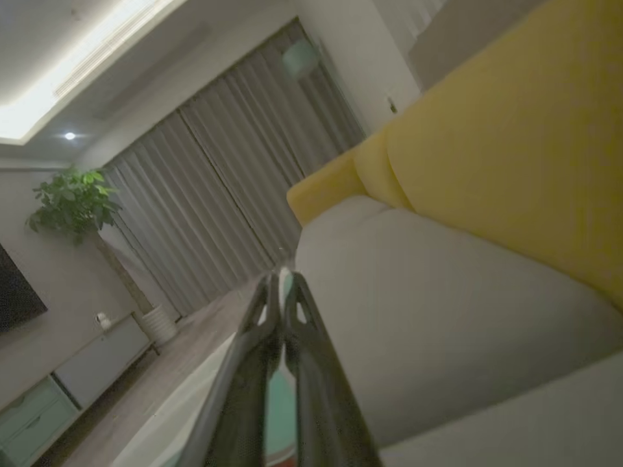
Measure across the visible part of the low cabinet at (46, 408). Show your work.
True size ≈ 33.3 cm
Edges: (30, 388), (64, 431)
Size in pixels = sqrt((64 - 30)^2 + (431 - 388)^2) = 55 px
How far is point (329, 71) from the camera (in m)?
3.076
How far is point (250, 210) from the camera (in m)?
3.556
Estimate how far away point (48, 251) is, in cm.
275.6
